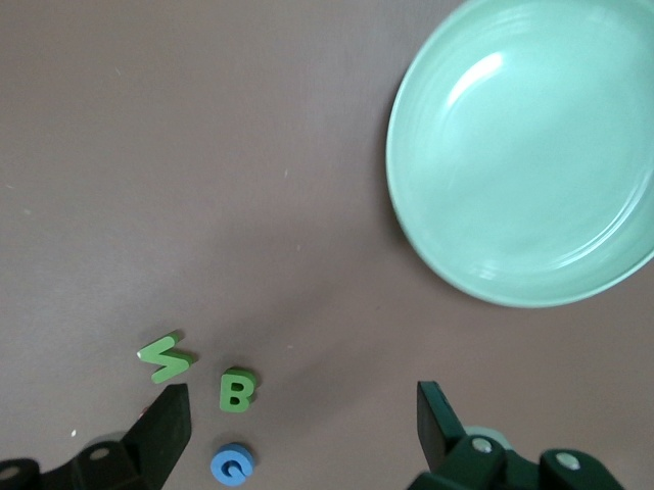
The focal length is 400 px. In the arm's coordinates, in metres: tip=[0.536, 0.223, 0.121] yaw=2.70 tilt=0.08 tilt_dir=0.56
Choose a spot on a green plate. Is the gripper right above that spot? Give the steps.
Green plate: pixel (521, 142)
Spot straight below the gripper: (319, 297)
Error right in the image ≈ 0.136 m
Error up in the image ≈ 0.108 m
Image right, in the arm's axes = (cos(yaw), sin(yaw)) = (cos(2.70), sin(2.70)) = (-0.904, 0.427)
Image up, in the arm's axes = (-sin(yaw), cos(yaw)) = (-0.427, -0.904)
Move = error right · image right + error up · image up = 0.136 · (-0.904, 0.427) + 0.108 · (-0.427, -0.904) = (-0.169, -0.040) m
Target = tip + move = (0.536, 0.223) + (-0.169, -0.040) = (0.367, 0.183) m
Length of the move = √((-0.169)² + (-0.040)²) = 0.174 m
Lined up (within 0.02 m)? 0.174 ≥ 0.02, so no
